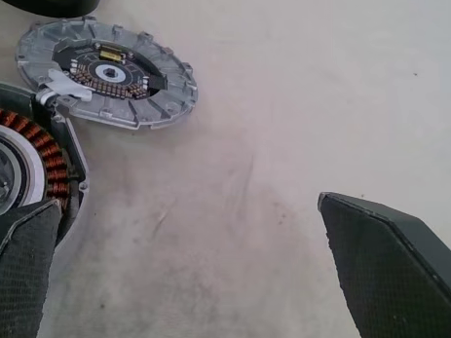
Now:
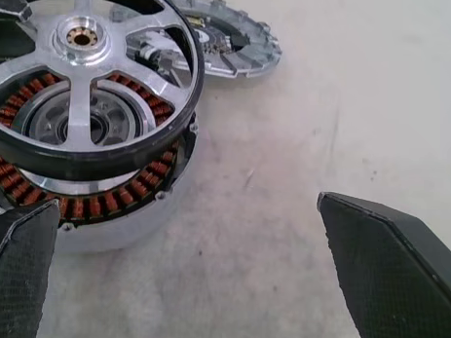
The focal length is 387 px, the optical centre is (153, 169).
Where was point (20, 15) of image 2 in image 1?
moved
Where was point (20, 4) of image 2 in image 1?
moved
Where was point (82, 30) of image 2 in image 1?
moved
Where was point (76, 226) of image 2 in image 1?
out of view
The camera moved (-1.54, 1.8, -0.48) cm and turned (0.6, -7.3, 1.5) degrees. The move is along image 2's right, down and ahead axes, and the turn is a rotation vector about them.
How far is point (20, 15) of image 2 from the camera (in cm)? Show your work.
Same point in image 1: it moved, so can't triangulate
Estimated depth ≈ 10.3 cm
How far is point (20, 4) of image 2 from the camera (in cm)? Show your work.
Same point in image 1: it moved, so can't triangulate
Estimated depth ≈ 10.4 cm
